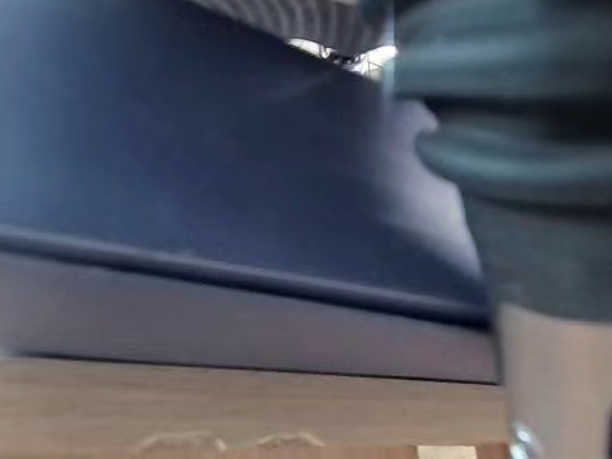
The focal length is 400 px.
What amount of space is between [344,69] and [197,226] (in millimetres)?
62

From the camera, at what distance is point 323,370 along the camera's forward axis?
0.349 feet

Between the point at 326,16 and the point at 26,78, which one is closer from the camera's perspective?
the point at 26,78

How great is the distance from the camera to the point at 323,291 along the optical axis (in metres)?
0.07

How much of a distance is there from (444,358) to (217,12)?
0.325 feet

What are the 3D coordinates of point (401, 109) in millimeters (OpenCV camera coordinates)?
(25, -32, 109)

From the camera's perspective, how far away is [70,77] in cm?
6.8

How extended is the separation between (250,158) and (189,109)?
0.01m

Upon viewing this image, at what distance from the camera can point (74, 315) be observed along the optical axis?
72 millimetres

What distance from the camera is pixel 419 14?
0.206 ft

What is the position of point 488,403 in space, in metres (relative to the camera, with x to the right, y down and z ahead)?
(0.060, 0.058, 0.136)

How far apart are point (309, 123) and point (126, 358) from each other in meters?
0.07

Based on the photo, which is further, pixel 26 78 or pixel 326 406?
pixel 326 406

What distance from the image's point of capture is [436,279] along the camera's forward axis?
0.09 metres

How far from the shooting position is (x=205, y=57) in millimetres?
85

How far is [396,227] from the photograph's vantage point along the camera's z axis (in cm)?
9.0

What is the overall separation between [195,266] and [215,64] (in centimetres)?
4.6

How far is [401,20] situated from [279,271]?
0.04m

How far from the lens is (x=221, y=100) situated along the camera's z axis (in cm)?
8.2

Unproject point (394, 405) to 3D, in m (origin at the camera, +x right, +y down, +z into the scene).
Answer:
(0.026, 0.052, 0.121)
